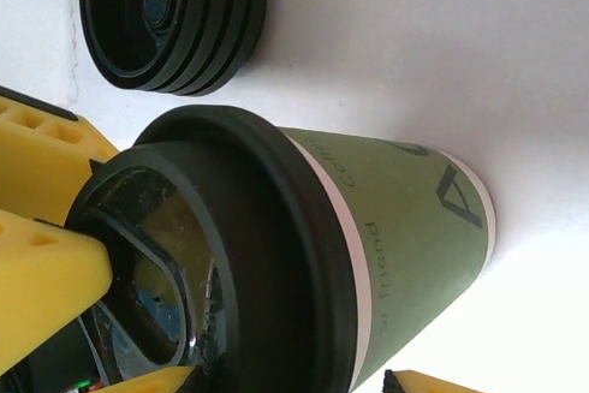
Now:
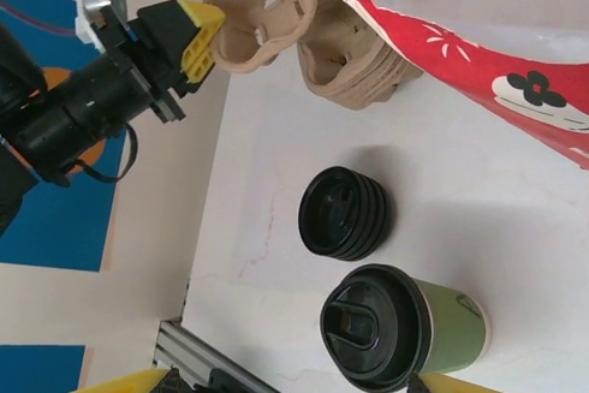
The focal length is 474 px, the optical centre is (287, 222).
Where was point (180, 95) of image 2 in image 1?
out of view
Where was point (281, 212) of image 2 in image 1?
hidden
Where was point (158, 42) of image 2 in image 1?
out of view
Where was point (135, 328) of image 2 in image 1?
out of view
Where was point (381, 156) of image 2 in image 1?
out of view
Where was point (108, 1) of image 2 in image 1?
out of view
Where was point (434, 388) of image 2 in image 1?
on the gripper
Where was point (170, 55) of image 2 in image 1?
out of view
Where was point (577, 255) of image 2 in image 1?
out of view
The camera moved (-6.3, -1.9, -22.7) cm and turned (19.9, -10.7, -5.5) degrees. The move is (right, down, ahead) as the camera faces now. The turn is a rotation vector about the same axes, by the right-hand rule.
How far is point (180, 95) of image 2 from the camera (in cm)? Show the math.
Match in image 1: out of view, so can't triangulate
Estimated depth ≈ 41.7 cm
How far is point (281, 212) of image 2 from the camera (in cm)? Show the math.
Match in image 1: hidden, so can't triangulate
Estimated depth ≈ 62.2 cm
